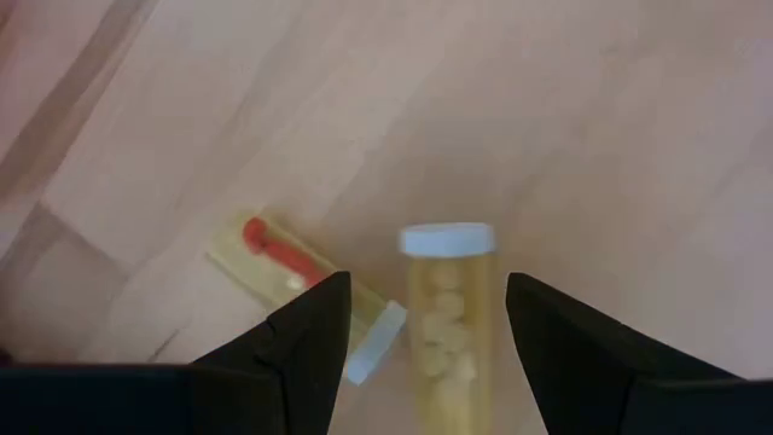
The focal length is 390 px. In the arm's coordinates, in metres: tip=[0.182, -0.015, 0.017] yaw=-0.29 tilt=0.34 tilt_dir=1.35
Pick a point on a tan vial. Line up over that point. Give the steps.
Tan vial: at (449, 325)
Where the gripper would land: (420, 272)
Offset right in the picture: about 0.011 m
Offset up in the picture: about -0.020 m
Picture right, in the arm's axes = (cos(yaw), sin(yaw)) = (cos(-0.29), sin(-0.29)) = (0.958, -0.286)
Picture up, in the arm's axes = (-sin(yaw), cos(yaw)) = (0.286, 0.958)
Move = offset right * picture right + offset up * picture up = 0.011 * (0.958, -0.286) + (-0.020) * (0.286, 0.958) = (0.005, -0.022) m
New position = tip + move = (0.182, -0.015) + (0.005, -0.022) = (0.187, -0.037) m
Length of the move = sqrt(0.005^2 + (-0.022)^2) = 0.023 m
Lined up already (within 0.02 m)? 0.023 >= 0.02, so no
